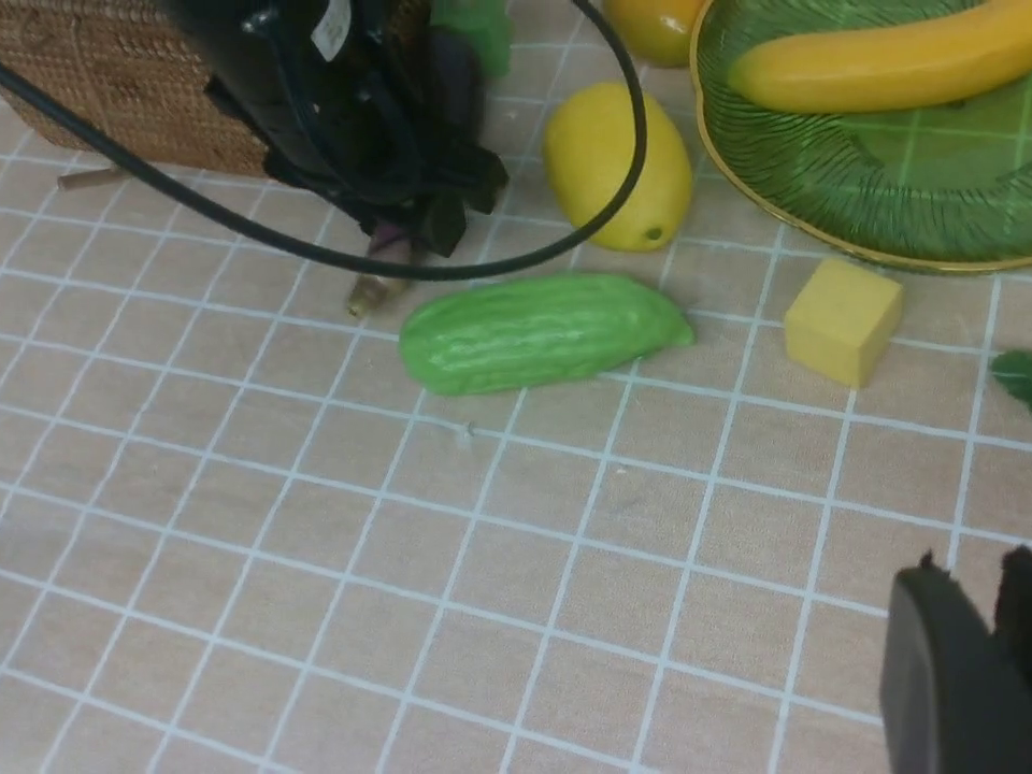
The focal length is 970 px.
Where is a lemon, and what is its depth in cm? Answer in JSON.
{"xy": [587, 138], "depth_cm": 43.8}
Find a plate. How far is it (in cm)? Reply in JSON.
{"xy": [1027, 175], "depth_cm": 44.5}
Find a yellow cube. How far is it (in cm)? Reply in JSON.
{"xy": [845, 310], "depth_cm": 39.3}
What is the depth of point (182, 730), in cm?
40.7
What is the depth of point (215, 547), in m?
0.444
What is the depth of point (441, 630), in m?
0.403
